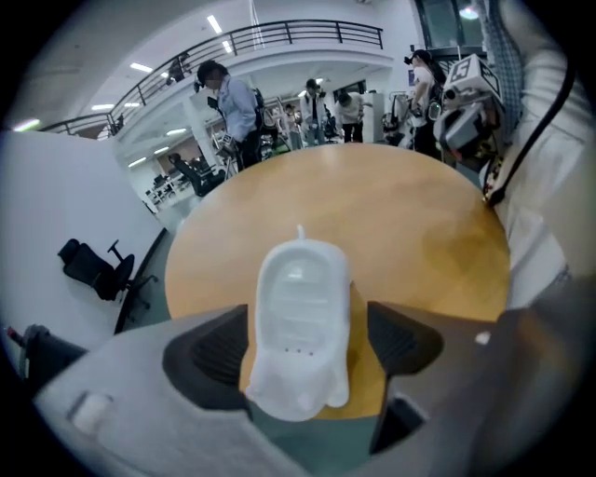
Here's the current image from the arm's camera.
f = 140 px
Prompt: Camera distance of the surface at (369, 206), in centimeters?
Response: 24 cm.

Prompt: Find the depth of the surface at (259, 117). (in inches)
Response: 35 in.

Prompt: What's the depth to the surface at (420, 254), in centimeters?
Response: 15 cm.

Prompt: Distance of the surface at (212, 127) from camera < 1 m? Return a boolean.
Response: False

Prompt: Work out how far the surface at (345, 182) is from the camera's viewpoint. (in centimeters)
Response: 32 cm.

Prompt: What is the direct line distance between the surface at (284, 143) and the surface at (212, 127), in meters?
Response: 3.42 m.

